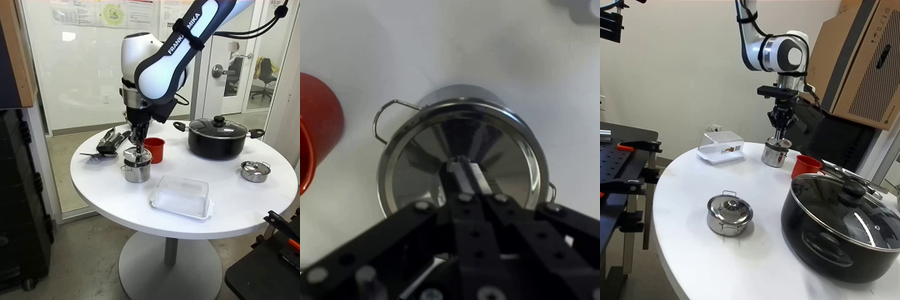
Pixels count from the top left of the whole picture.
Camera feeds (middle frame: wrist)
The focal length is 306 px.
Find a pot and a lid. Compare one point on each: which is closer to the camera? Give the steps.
Pot: at (461, 90), depth: about 24.4 cm
Lid: at (509, 166), depth: about 18.1 cm
Depths: 18.1 < 24.4
Answer: lid
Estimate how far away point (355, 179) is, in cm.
29.8
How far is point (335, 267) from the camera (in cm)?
8.8
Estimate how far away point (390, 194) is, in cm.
19.1
